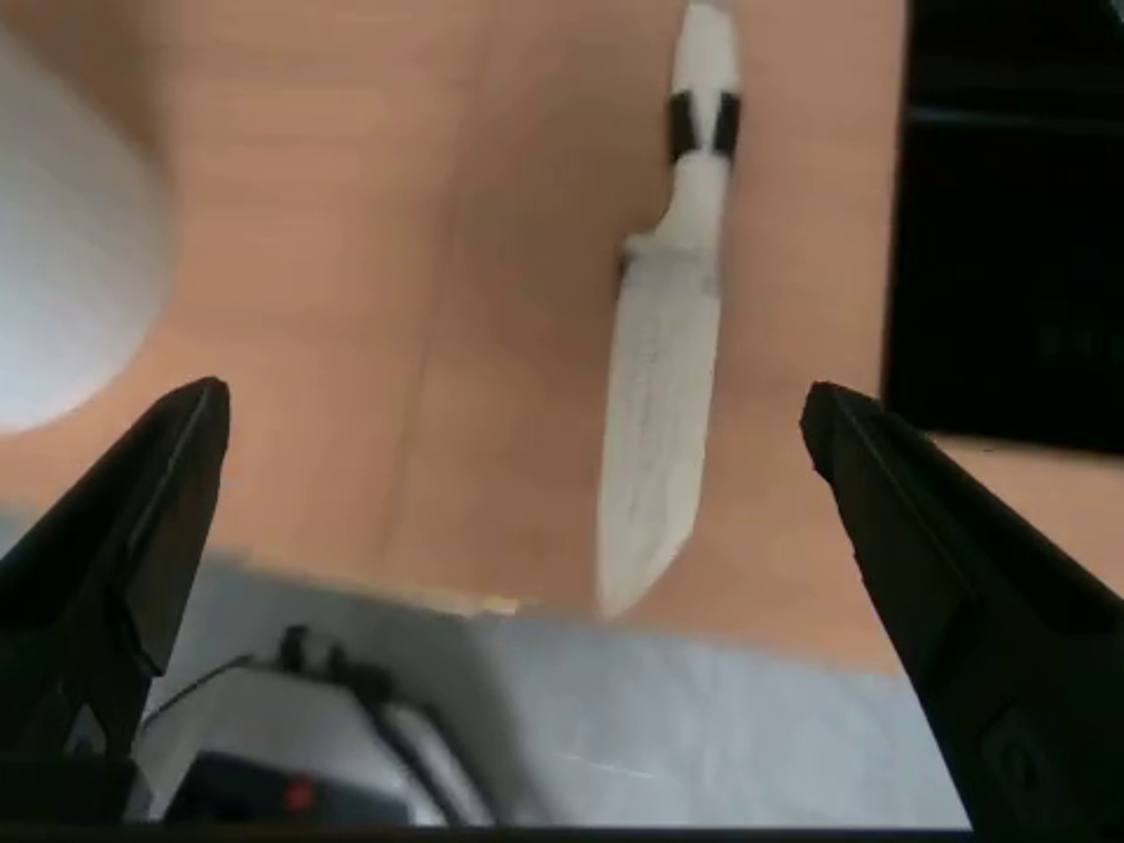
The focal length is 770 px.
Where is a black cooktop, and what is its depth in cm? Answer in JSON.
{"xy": [1054, 284], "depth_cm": 31.9}
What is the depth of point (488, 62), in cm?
39.6
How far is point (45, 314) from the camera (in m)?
0.329
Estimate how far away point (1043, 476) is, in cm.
30.4
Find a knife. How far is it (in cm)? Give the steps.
Position in the image: (668, 289)
Edges: (619, 304), (717, 314)
Size in pixels = √((717 - 619)² + (314 - 304)²) = 99 px
True size ≈ 4.2 cm
Distance = focal length · true size / size in pixels = 770 · 4.2 / 99 = 32.7 cm
